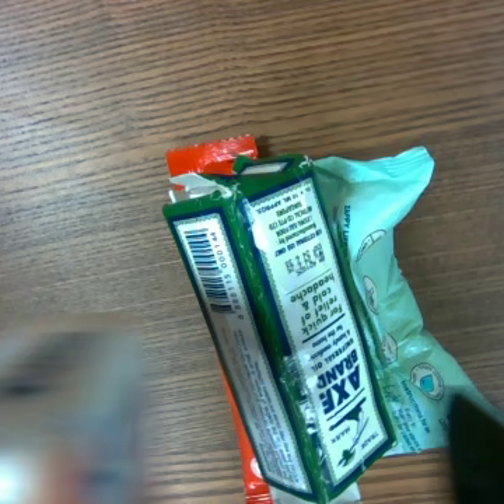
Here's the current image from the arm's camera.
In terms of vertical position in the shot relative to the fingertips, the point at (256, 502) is further down.
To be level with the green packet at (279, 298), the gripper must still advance 3 cm.
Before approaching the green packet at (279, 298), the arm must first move 1 cm right and 1 cm up.
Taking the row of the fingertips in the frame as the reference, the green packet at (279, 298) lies above it.
